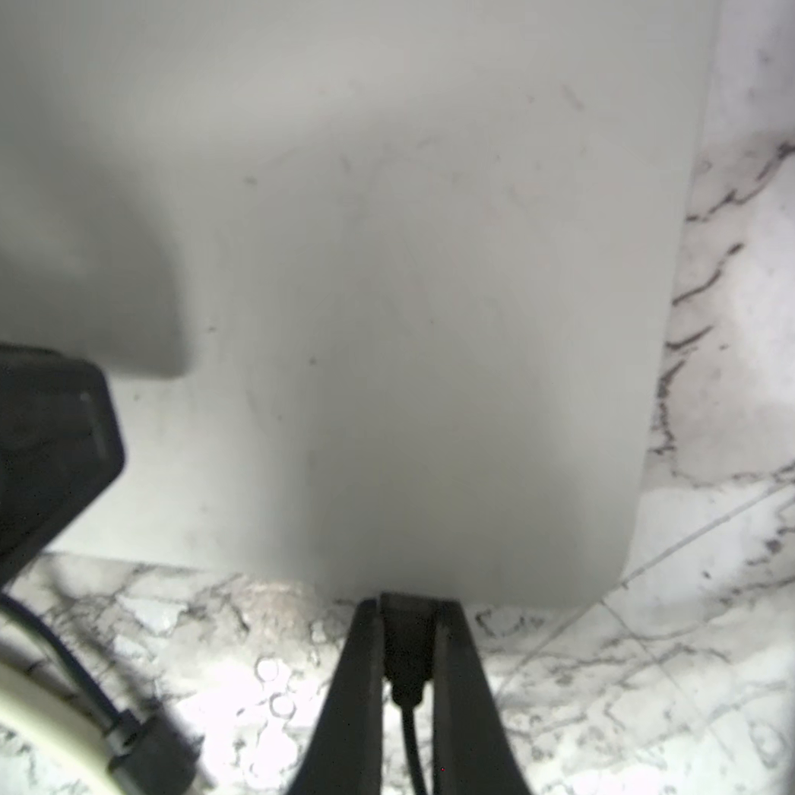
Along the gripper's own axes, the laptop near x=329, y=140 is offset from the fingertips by 1.2 centimeters left, 8.0 centimeters up and 1.4 centimeters forward.
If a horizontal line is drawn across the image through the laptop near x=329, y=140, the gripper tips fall below it.
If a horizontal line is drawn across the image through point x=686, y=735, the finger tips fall above it.
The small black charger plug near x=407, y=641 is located 0.6 centimeters from the end effector's fingertips.
